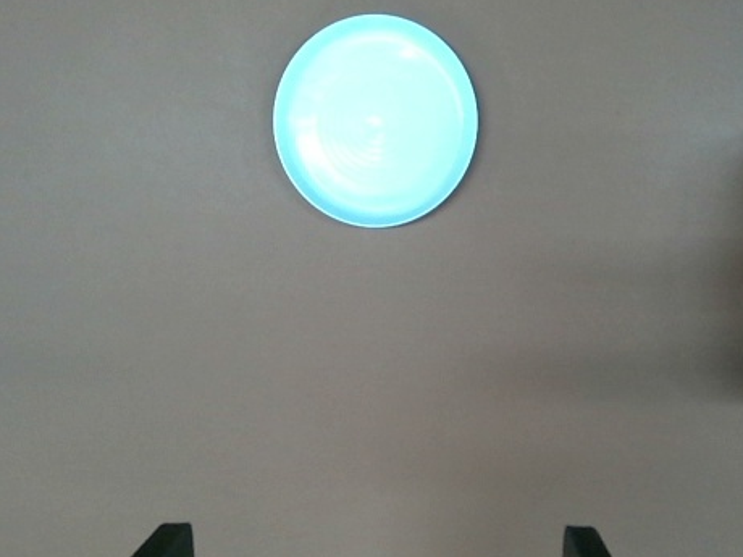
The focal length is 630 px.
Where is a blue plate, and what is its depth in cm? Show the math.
Position in the image: (373, 123)
Opposite edges: (375, 15), (375, 226)
Size in pixels = 226 - 15 = 211 px
Actual size: about 18.5 cm
Distance from the camera = focal length * actual size / size in pixels = 630 * 18.5 / 211 = 55.2 cm
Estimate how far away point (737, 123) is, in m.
0.564
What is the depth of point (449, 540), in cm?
66.1
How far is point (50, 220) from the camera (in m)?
0.612
